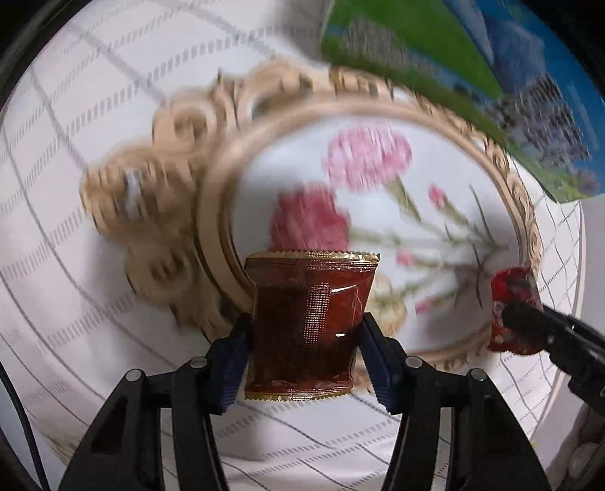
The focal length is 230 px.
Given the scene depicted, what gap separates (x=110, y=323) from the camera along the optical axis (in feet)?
0.309

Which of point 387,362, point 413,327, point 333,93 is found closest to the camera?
point 387,362

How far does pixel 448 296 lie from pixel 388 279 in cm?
5.1

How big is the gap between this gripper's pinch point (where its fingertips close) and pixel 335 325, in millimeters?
31

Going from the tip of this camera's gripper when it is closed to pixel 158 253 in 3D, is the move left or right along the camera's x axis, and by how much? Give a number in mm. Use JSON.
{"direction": "left", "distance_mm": 71}

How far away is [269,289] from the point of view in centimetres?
10.0

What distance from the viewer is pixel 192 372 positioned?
6.6 cm

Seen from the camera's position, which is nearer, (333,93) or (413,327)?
(333,93)

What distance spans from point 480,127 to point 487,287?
0.119 m

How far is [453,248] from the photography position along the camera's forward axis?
0.409ft

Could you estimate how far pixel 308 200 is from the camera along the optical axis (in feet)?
0.353

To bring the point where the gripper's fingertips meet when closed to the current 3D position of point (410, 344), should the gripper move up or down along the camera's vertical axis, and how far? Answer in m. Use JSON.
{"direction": "down", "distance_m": 0.024}

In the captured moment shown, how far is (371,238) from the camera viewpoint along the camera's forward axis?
11.5 centimetres

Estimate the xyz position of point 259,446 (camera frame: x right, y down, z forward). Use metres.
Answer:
(-0.035, 0.149, 0.133)

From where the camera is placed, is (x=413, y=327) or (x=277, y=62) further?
(x=413, y=327)

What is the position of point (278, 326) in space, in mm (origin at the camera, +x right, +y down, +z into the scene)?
(-11, 32, 98)

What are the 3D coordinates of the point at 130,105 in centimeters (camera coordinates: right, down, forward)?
(-9.3, -7.9, 7.8)

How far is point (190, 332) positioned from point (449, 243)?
0.518ft

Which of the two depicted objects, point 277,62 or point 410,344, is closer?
point 277,62

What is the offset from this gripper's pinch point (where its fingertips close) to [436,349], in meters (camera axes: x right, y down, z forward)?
(0.094, 0.033, 0.006)

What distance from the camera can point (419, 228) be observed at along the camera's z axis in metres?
0.118

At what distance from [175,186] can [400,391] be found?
12.5 centimetres

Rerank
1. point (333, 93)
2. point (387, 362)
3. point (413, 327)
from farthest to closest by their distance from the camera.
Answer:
point (413, 327)
point (333, 93)
point (387, 362)

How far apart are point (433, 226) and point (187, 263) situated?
0.134 metres

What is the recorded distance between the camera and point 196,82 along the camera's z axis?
0.277 ft

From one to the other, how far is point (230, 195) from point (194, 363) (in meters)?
0.073

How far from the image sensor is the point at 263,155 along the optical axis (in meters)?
0.100
